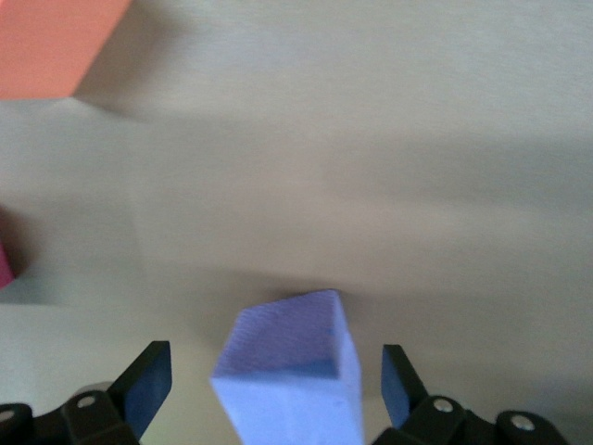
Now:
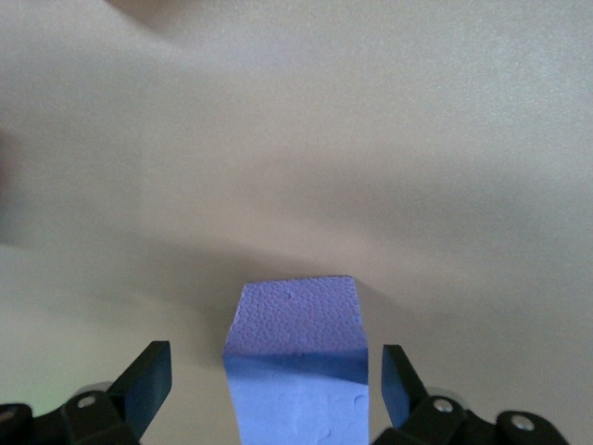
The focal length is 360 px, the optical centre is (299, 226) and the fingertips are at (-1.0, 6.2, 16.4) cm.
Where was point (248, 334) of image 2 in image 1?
[233, 356]
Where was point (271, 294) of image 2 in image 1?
[261, 316]
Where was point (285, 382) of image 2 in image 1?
[270, 396]
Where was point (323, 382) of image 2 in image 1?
[302, 393]
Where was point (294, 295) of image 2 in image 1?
[280, 314]
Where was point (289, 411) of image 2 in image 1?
[281, 422]
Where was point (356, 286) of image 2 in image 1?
[337, 298]
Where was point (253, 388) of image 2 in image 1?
[244, 404]
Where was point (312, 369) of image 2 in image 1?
[289, 383]
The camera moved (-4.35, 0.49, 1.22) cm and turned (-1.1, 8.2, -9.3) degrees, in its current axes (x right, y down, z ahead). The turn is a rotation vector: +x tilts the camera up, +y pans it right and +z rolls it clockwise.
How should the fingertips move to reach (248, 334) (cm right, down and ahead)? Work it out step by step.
In image 1: (233, 356)
Lens distortion: small
With the camera's turn undone = (233, 356) rotated by (1.1, -8.2, 9.3) degrees = (158, 336)
Disparity in x = 158 - 248 = -90 px
Pixels from centre = 158 - 299 = -141 px
Depth = (focal length · move right - pixels from centre · move ahead) / disparity = (360 · (-4.35) - (-141) · 1.22) / (-90) = (-1566 - (-172.02)) / (-90) = -1393.98 / (-90) = 15.5 cm
Right of the camera = (x - centre x) · depth / focal length = (248 - 299) · 15.5 / 360 = -2.2 cm
Down from the camera = (y - centre y) · depth / focal length = (334 - 226) · 15.5 / 360 = 4.7 cm
From the fingertips = (right, down, depth) - fingertips = (-2.2, 4.7, 15.5) - (-1.0, 6.2, 16.4) = (-1.2, -1.5, -0.9) cm
Would closing now pinch that exact spot? maybe
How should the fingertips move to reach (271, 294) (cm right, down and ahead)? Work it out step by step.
In image 1: (261, 316)
Lens distortion: small
With the camera's turn undone = (261, 316) rotated by (1.1, -8.2, 9.3) degrees = (194, 299)
Disparity in x = 194 - 271 = -77 px
Pixels from centre = 194 - 299 = -105 px
Depth = (focal length · move right - pixels from centre · move ahead) / disparity = (360 · (-4.35) - (-105) · 1.22) / (-77) = (-1566 - (-128.1)) / (-77) = -1437.9 / (-77) = 18.7 cm
Right of the camera = (x - centre x) · depth / focal length = (271 - 299) · 18.7 / 360 = -1.5 cm
Down from the camera = (y - centre y) · depth / focal length = (294 - 226) · 18.7 / 360 = 3.5 cm
From the fingertips = (right, down, depth) - fingertips = (-1.5, 3.5, 18.7) - (-1.0, 6.2, 16.4) = (-0.5, -2.7, 2.3) cm
Would closing now pinch that exact spot? no
